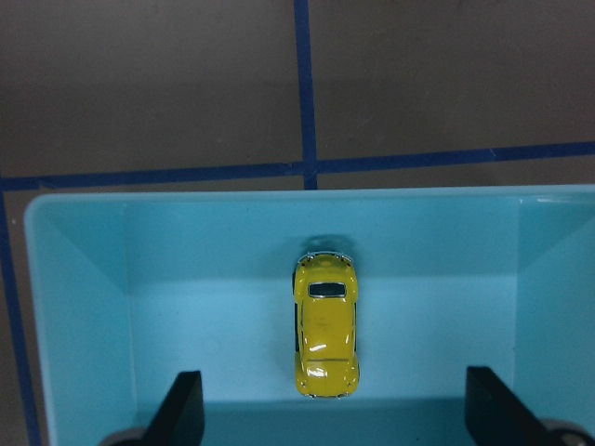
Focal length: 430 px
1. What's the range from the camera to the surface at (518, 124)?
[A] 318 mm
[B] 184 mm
[A]
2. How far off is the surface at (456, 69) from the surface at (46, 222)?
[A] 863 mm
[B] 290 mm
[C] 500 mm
[B]
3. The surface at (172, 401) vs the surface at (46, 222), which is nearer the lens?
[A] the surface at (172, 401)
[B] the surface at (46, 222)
[A]
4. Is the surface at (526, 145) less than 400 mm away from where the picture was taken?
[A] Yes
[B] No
[A]
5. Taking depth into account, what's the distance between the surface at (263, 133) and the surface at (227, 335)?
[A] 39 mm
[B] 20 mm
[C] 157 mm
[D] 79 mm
[C]
